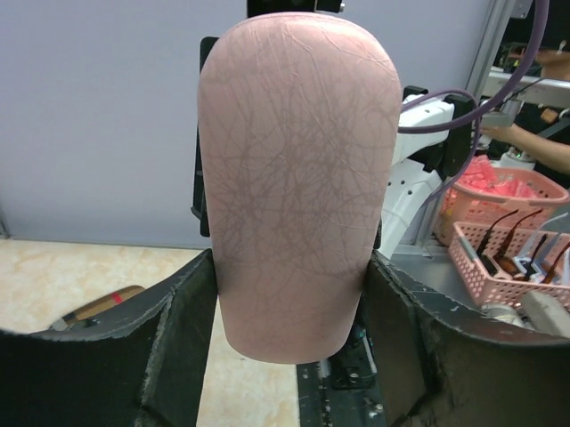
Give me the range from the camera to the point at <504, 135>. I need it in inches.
40.7 inches.
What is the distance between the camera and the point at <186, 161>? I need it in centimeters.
76.0 centimeters.
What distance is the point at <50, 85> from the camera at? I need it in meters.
0.668 meters.
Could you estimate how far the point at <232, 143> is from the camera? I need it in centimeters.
10.0 centimeters.
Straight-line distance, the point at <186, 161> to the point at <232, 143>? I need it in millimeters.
699 millimeters.
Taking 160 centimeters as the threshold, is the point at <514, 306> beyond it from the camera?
No.
